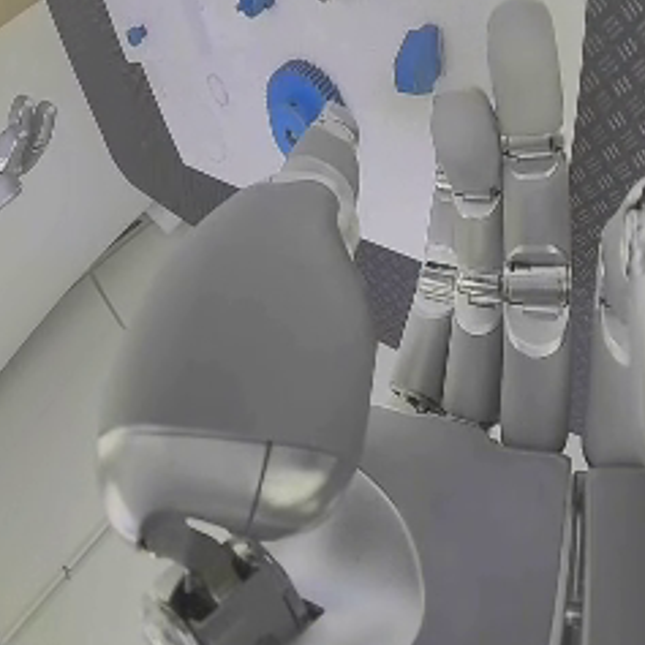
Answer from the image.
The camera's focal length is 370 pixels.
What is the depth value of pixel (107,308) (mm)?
Close to 1355 millimetres.
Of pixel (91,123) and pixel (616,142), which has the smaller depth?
Should be pixel (616,142).
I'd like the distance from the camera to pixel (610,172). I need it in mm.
Estimated at 116 millimetres.
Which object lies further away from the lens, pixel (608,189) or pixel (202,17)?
The farther one is pixel (202,17).
